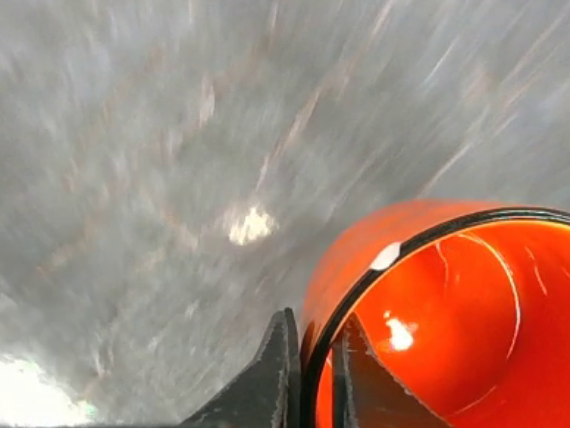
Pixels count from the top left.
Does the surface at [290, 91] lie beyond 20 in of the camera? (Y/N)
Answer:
N.
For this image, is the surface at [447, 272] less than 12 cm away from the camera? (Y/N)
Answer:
N.
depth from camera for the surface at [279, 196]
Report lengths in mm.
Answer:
274
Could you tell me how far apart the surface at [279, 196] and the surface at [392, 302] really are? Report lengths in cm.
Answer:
9.6
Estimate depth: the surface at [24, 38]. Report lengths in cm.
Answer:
25.7
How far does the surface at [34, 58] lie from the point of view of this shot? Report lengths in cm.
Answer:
25.7
